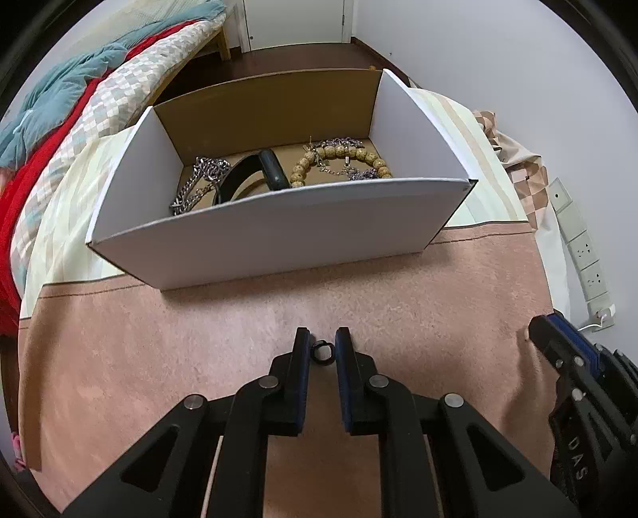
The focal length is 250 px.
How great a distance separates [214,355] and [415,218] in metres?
0.131

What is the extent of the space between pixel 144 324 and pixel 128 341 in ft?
0.063

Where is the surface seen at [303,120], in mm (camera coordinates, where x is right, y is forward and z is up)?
(-14, 168, 119)

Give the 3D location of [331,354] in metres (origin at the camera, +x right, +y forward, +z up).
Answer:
(0.006, 0.127, -0.046)

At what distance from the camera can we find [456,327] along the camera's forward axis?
5.24 inches

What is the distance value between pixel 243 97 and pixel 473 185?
159 mm

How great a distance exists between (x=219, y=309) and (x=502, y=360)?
18.8 centimetres

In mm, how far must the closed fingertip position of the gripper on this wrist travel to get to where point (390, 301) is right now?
45

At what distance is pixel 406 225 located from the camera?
11.5cm

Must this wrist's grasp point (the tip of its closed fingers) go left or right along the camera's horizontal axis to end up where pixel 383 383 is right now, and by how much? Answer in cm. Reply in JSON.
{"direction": "right", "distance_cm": 2.2}

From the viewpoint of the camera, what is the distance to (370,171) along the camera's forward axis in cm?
17.3

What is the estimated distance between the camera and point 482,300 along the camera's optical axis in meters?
0.139

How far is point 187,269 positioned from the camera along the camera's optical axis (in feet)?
0.382

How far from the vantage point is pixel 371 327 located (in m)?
0.134

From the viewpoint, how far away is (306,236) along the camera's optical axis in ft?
0.359

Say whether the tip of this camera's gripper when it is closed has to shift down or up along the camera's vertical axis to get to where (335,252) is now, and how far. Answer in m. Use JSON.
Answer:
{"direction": "up", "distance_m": 0.044}

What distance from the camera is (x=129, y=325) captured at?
0.424 feet

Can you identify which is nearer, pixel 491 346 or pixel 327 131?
pixel 491 346

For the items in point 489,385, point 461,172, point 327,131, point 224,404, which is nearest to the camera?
point 224,404

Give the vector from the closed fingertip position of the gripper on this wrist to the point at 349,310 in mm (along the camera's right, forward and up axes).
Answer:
(17, 7, 12)

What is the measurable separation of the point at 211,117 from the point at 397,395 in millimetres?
205

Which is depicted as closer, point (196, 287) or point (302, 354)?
point (302, 354)

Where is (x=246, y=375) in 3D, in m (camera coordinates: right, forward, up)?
(-0.041, 0.122, -0.059)

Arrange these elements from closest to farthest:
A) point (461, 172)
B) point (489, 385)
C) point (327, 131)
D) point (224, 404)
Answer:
point (224, 404)
point (461, 172)
point (489, 385)
point (327, 131)

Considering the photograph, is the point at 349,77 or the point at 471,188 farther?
the point at 349,77

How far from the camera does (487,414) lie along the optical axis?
11.0 cm

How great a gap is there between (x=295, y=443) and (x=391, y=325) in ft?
0.285
